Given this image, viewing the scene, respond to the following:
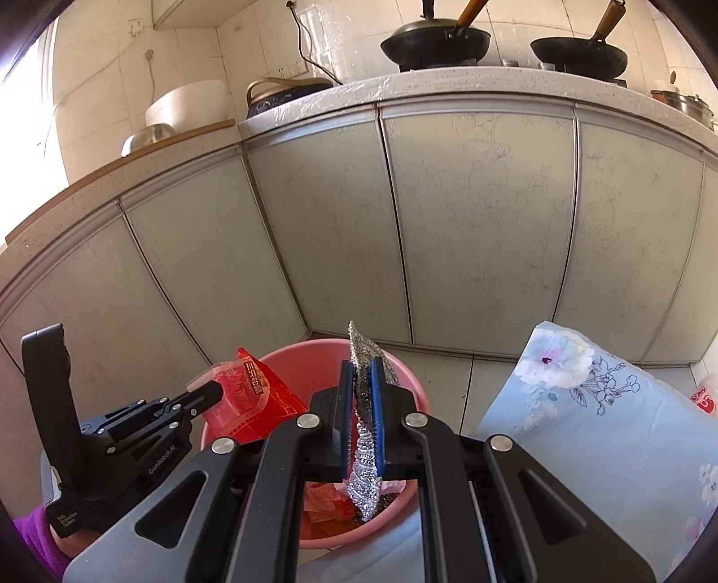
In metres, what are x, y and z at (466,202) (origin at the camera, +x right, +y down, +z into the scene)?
(0.218, -0.192, 0.515)

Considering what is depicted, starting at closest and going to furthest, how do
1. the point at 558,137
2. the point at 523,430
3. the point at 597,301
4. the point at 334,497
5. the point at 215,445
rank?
the point at 215,445, the point at 523,430, the point at 334,497, the point at 558,137, the point at 597,301

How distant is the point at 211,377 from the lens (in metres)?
0.203

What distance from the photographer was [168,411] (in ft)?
0.486

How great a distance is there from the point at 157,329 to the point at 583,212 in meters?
0.912

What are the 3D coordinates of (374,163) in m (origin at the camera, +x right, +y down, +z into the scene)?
(0.031, -0.281, 0.537)

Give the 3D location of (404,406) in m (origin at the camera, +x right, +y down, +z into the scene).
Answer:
(0.017, 0.041, 0.095)

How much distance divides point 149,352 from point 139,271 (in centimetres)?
16.8

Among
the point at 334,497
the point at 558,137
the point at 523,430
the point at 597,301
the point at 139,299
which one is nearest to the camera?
the point at 523,430

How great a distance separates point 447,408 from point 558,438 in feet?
1.873

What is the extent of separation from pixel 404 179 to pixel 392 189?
35 mm

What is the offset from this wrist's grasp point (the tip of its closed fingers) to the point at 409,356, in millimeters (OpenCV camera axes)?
(158, 156, 725)

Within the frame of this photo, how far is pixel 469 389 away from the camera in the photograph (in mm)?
717

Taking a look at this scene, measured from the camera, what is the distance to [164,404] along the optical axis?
160 mm

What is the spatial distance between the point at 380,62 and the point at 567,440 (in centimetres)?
123.7

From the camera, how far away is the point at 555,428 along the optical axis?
0.166 m

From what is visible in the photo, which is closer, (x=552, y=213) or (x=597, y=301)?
(x=552, y=213)

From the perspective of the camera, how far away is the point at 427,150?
1.569 ft

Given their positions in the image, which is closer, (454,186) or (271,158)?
(454,186)

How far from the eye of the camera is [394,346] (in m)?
0.869

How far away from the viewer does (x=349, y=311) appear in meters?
0.843

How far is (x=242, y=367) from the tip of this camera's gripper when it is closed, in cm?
13.0

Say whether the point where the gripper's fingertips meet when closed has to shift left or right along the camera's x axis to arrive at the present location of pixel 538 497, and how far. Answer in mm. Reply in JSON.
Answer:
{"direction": "right", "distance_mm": 45}

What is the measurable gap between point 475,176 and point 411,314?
41.3 cm

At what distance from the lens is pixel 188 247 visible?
522 millimetres

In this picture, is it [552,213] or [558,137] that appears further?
[552,213]

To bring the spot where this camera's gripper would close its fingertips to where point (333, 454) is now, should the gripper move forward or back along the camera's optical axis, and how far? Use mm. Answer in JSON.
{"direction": "back", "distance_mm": 60}
